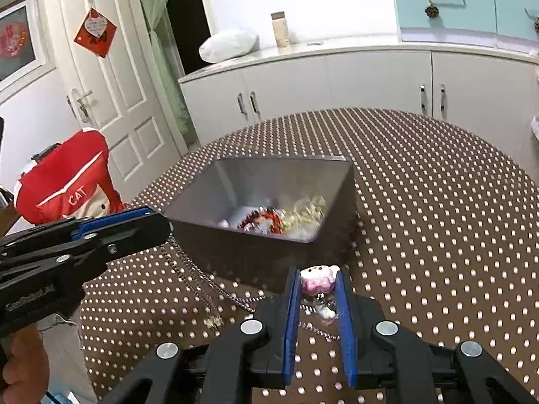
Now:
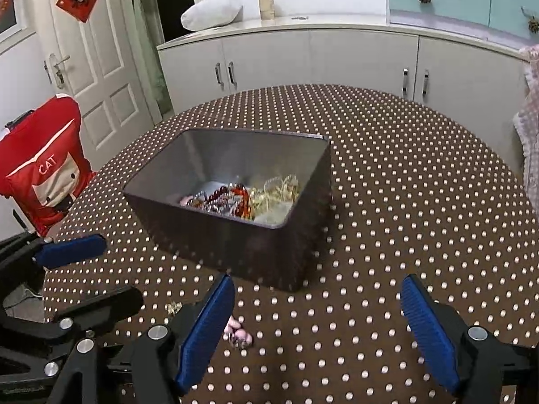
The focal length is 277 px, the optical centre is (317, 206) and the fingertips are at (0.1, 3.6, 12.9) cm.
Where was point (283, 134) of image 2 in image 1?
[309, 159]
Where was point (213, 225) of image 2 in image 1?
[249, 245]
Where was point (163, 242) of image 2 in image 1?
[201, 263]
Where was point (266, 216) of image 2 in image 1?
[298, 234]
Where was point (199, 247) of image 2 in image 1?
[236, 266]
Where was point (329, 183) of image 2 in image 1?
[355, 202]
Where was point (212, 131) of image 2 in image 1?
[241, 160]
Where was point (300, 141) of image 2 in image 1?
[325, 164]
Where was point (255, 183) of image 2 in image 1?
[285, 206]
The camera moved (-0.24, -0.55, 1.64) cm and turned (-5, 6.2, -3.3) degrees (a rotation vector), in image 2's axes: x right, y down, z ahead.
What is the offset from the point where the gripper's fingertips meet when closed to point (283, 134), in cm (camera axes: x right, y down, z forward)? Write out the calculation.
In image 1: (309, 159)
Lens distortion: small
Without the rotation = (309, 159) rotated by (5, -6.2, 3.3) degrees = (282, 132)
Disparity in y = 132 − 134 = -2 px, too small to triangulate
Depth ≈ 20.7 cm
Right of the camera ≈ -2.6 cm
Down from the camera ≈ -5.6 cm
Offset = (right, down, depth) − fingertips = (-2.6, -5.6, 20.7) − (0.1, 3.6, 12.9) = (-2.7, -9.2, 7.8) cm
Is that point where the fingertips would close? no
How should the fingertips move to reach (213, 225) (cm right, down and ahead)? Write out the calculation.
In image 1: (249, 245)
Lens distortion: small
Without the rotation = (249, 245) rotated by (5, -6.2, 3.3) degrees = (215, 217)
Disparity in y = 217 − 225 = -8 px, too small to triangulate
Depth ≈ 15.3 cm
Right of the camera ≈ -6.1 cm
Down from the camera ≈ 1.1 cm
Offset = (right, down, depth) − fingertips = (-6.1, 1.1, 15.3) − (0.1, 3.6, 12.9) = (-6.2, -2.5, 2.4) cm
Is that point where the fingertips would close? no
